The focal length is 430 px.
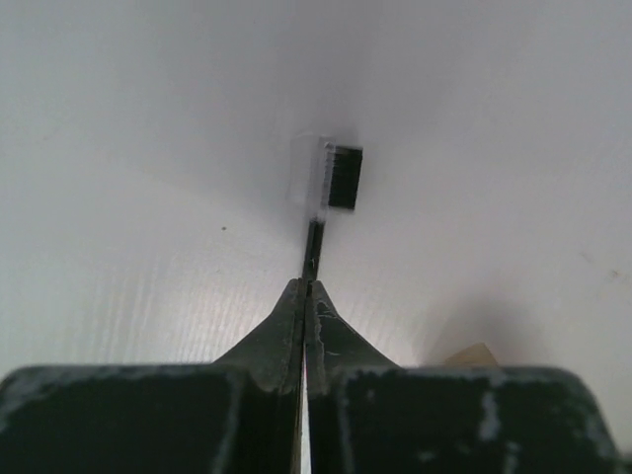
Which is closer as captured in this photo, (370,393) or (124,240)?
(370,393)

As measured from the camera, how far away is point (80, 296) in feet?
0.539

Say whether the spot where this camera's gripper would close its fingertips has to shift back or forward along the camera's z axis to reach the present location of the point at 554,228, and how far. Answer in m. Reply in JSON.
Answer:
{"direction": "forward", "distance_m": 0.019}

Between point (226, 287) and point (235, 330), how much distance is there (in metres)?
0.021

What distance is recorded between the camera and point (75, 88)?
134 mm

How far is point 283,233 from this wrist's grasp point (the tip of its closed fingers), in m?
0.024

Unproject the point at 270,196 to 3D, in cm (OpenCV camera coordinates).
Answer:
(-1.7, -1.5, 15.3)

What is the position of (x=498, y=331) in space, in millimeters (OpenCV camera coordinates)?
(80, 42, 187)

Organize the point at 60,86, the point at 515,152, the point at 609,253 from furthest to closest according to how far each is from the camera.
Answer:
1. the point at 609,253
2. the point at 515,152
3. the point at 60,86

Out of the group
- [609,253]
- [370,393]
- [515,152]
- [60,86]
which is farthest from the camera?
[609,253]

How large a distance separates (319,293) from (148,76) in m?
0.087

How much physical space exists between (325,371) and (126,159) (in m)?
0.110

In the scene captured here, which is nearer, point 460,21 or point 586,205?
point 460,21

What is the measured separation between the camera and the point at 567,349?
0.639 ft

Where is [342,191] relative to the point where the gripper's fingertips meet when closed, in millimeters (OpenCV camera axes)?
(13, -35, 5)

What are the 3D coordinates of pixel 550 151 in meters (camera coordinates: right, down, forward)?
(0.085, -0.031, 0.155)

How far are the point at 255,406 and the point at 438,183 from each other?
129 mm

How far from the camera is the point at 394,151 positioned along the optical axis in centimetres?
15.0

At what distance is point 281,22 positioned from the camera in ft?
0.429

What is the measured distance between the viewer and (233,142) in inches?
5.70

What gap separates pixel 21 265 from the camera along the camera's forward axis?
15.7 centimetres

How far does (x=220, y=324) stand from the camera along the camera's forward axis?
0.175 m

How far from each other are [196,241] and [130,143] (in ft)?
0.135

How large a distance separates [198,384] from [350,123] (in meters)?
0.124

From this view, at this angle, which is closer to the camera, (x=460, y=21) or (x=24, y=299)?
(x=460, y=21)

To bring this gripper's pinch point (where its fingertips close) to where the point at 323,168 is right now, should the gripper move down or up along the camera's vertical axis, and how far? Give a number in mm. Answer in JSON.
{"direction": "up", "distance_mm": 43}

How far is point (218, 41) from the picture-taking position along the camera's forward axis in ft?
0.432
